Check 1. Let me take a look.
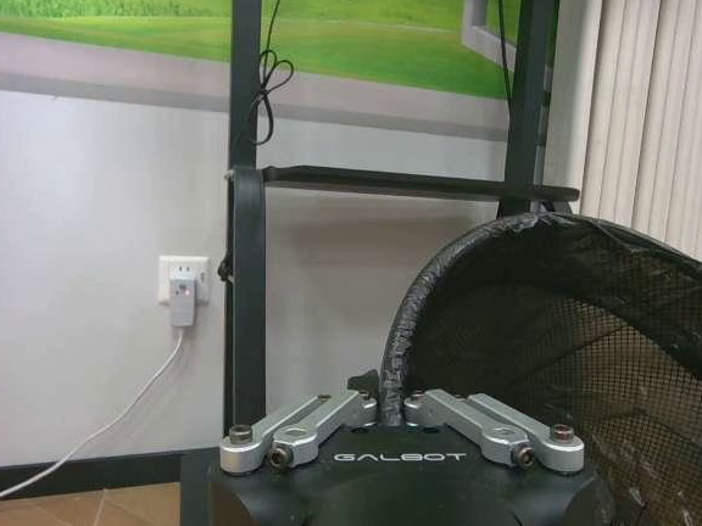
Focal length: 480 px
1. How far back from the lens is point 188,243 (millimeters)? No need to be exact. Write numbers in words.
eight hundred sixty-four millimetres
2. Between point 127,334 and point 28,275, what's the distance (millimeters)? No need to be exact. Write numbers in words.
one hundred eighty-two millimetres
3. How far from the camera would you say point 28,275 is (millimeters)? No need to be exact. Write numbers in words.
eight hundred one millimetres
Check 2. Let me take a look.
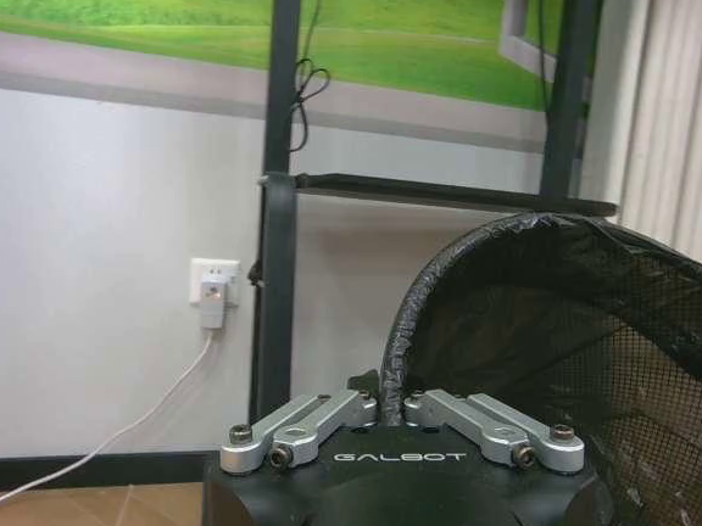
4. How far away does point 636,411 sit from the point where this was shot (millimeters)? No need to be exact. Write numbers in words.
two hundred sixty millimetres
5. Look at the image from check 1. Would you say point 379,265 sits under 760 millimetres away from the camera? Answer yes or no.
no
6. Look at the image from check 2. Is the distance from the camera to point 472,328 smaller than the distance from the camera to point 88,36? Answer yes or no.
yes
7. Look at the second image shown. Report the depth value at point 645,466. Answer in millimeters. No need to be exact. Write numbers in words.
two hundred fifty-four millimetres
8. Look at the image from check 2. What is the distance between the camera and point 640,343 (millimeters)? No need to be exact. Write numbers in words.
two hundred sixty-three millimetres
